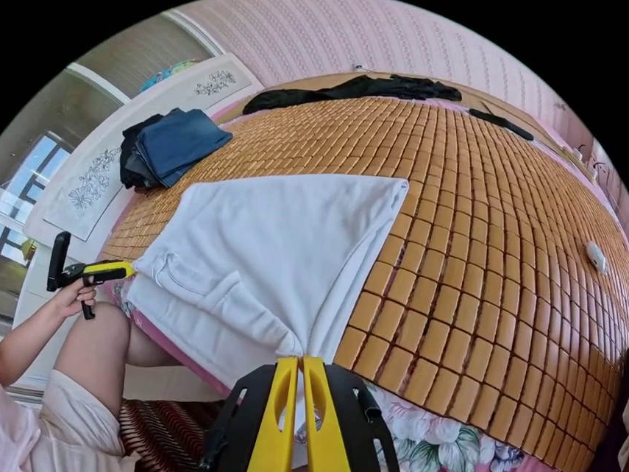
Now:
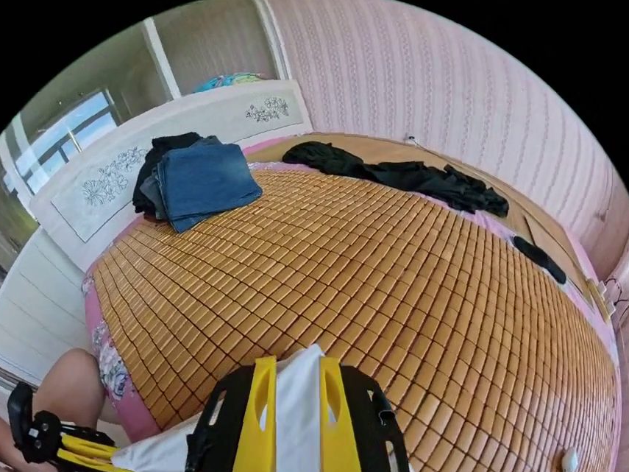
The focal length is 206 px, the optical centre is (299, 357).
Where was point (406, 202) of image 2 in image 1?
[359, 103]
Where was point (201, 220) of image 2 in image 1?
[186, 170]
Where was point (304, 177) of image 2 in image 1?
[266, 115]
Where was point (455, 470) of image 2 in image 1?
[467, 232]
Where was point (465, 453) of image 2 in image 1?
[469, 219]
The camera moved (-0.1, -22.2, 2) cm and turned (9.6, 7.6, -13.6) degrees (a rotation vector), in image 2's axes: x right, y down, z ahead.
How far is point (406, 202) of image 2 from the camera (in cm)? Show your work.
In image 1: (359, 103)
Lens distortion: too large to triangulate
Depth: about 45.9 cm
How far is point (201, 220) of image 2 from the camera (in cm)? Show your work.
In image 1: (186, 170)
Lens distortion: too large to triangulate
Depth: about 52.8 cm
